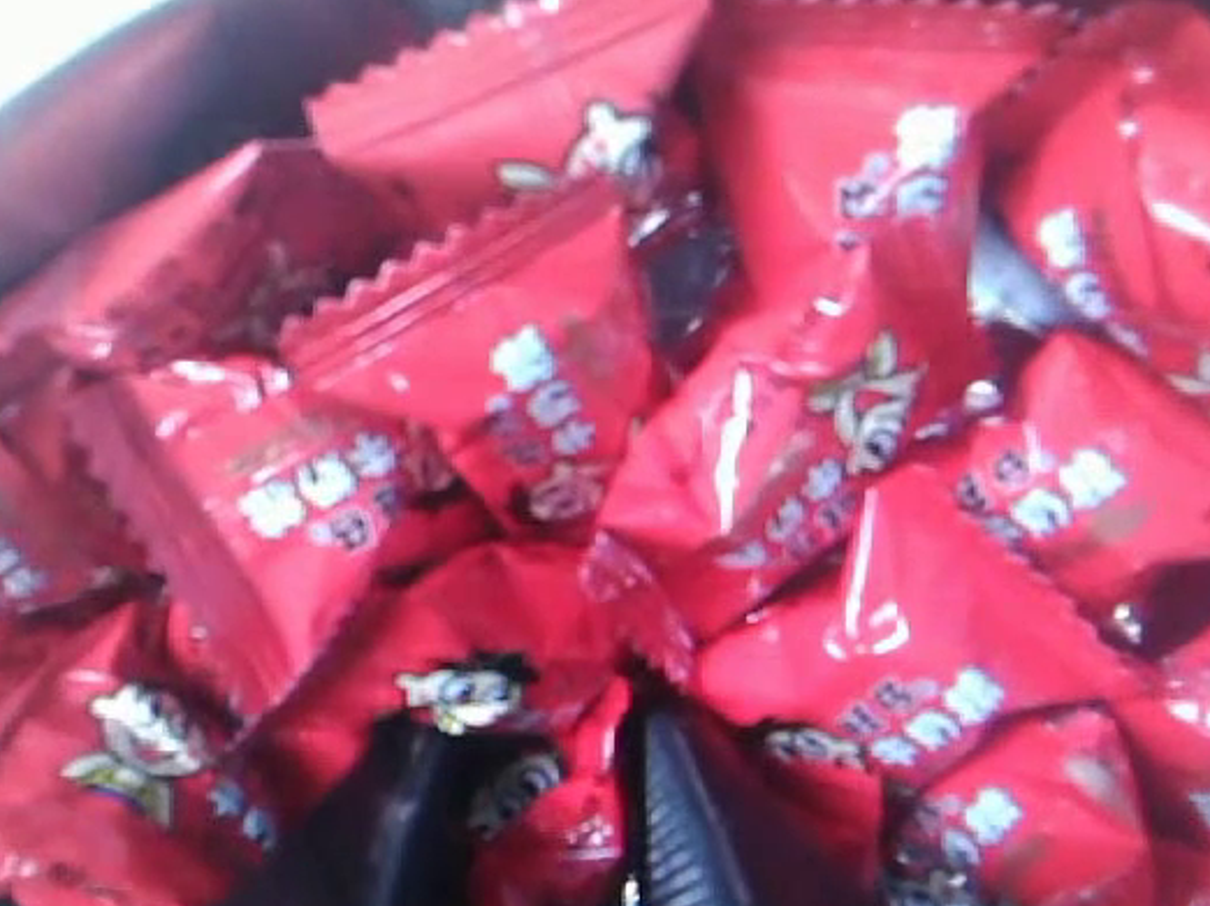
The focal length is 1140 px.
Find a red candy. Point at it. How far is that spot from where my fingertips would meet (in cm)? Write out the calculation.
Where the fingertips would meet: at (550, 782), depth ≈ 12.0 cm
Red candy: at (545, 93), depth ≈ 8.7 cm
Forward = object depth - fingertip depth = 8.7 - 12.0 = -3.3 cm
Right of the fingertips ≈ 0.0 cm
Down from the fingertips ≈ -6.1 cm
Distance = sqrt(forward^2 + right^2 + down^2) = sqrt((-3.3)^2 + 0.0^2 + (-6.1)^2) = 6.9 cm
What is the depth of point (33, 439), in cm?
9.9
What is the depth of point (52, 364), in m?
0.10
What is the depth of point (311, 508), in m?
0.10
